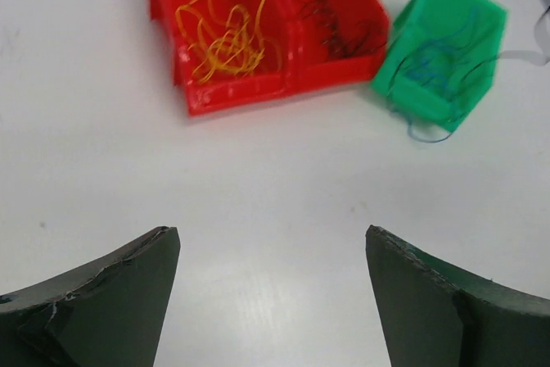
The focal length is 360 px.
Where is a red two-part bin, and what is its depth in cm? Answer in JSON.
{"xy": [312, 70], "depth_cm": 38.2}
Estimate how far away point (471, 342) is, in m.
0.07
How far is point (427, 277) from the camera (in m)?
0.09
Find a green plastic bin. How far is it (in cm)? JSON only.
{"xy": [449, 24], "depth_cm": 49.3}
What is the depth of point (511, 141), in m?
0.49
